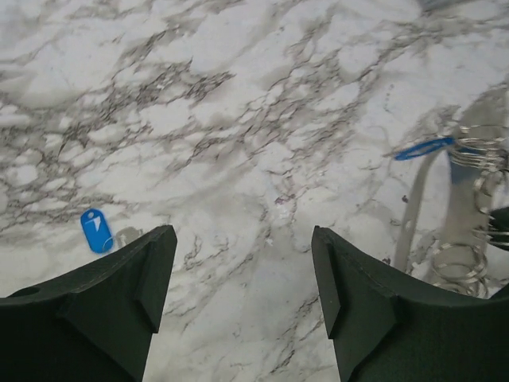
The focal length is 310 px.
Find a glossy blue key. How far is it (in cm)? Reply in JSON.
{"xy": [98, 234], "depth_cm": 30.7}
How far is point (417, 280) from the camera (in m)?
0.08
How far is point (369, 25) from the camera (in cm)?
44.4
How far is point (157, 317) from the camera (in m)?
0.12
